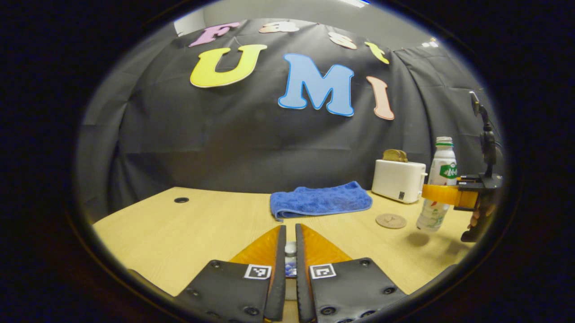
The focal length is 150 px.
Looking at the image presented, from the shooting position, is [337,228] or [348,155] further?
[348,155]

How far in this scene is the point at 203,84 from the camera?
0.44 m

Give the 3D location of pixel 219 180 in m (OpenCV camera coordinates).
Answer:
(-0.290, 0.072, 0.541)

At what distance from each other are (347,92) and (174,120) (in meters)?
0.79

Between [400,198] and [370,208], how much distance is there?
0.479 ft

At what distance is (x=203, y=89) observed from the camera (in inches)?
17.49

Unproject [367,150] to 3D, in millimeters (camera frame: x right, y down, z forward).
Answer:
(361, -73, 614)

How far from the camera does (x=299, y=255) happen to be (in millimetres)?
78

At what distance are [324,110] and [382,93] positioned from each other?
1.347 ft

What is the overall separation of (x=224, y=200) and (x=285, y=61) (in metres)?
0.69

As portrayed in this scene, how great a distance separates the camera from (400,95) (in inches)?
23.46

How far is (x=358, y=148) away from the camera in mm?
604

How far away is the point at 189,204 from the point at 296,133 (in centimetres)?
49.2

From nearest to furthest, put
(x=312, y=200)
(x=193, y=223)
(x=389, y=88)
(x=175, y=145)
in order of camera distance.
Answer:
(x=193, y=223)
(x=312, y=200)
(x=175, y=145)
(x=389, y=88)

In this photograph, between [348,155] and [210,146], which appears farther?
[348,155]

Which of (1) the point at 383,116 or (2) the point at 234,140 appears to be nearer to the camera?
(2) the point at 234,140

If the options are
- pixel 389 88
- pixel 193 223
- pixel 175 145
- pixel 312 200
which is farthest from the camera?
pixel 389 88

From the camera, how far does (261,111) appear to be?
0.51m

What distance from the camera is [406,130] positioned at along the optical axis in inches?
24.69

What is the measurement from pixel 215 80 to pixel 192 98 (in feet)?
0.42

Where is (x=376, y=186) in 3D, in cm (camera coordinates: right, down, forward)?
(36.5, 10.8, 53.5)

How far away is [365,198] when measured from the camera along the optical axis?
42.5cm

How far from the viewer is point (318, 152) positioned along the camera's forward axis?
0.58 meters
